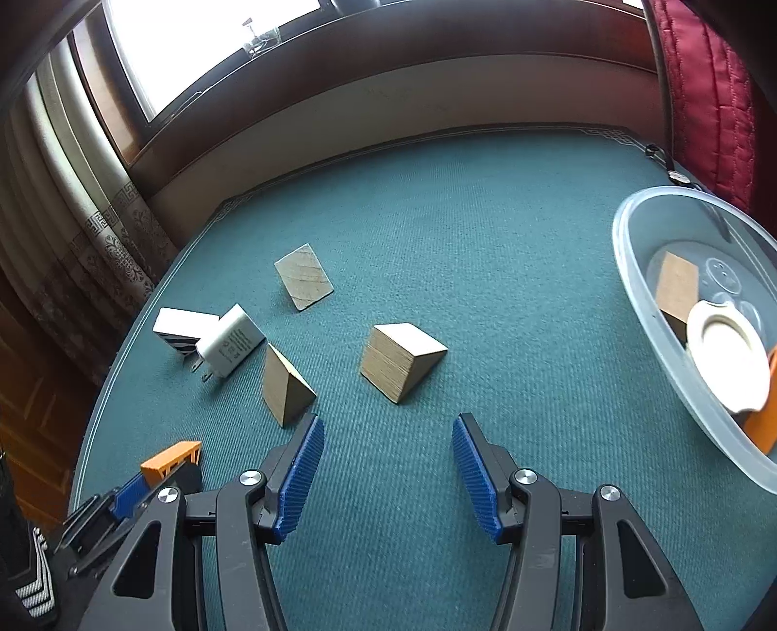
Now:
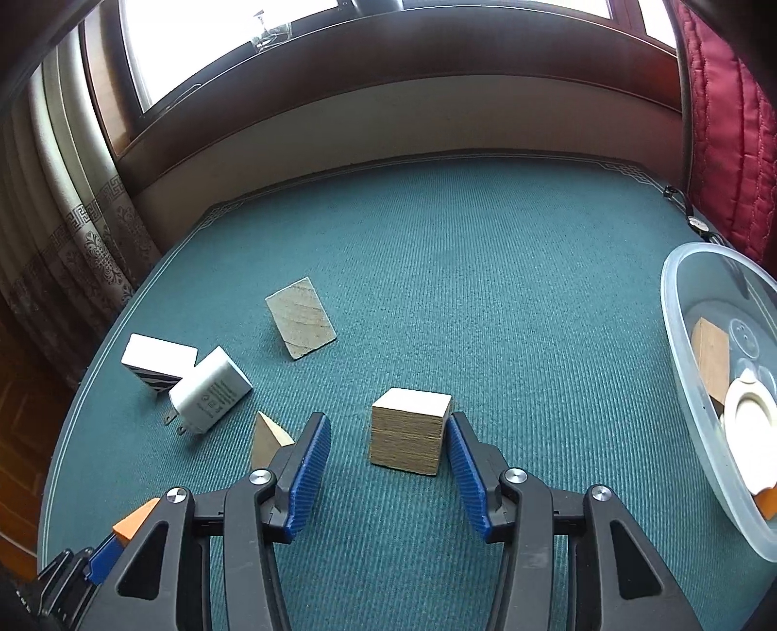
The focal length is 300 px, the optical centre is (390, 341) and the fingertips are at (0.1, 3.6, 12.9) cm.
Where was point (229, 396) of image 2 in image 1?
[245, 343]
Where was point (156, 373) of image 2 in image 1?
[183, 338]
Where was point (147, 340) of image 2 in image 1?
[175, 312]
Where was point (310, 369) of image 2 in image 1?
[312, 316]
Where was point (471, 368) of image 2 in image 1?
[442, 301]
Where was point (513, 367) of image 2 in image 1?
[477, 298]
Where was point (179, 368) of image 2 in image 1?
[204, 331]
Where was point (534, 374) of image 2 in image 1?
[496, 303]
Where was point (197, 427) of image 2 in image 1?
[219, 371]
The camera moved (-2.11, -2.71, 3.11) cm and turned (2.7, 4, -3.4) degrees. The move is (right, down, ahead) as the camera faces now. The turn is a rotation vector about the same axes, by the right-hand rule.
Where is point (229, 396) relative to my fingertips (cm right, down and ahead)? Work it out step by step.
In image 1: (245, 343)
Lens distortion: too large to triangulate
Depth ≈ 15.1 cm
Right of the camera ≈ -9.2 cm
Down from the camera ≈ 3.1 cm
From the fingertips = (right, down, depth) - fingertips = (-9.2, 3.1, 15.1) - (0.1, 3.6, 12.9) = (-9.3, -0.5, 2.2) cm
Between the fingers? no
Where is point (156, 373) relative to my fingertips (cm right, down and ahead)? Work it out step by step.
In image 1: (183, 338)
Lens distortion: too large to triangulate
Depth ≈ 16.6 cm
Right of the camera ≈ -16.8 cm
Down from the camera ≈ 2.3 cm
From the fingertips = (right, down, depth) - fingertips = (-16.8, 2.3, 16.6) - (0.1, 3.6, 12.9) = (-16.9, -1.3, 3.7) cm
Between the fingers? no
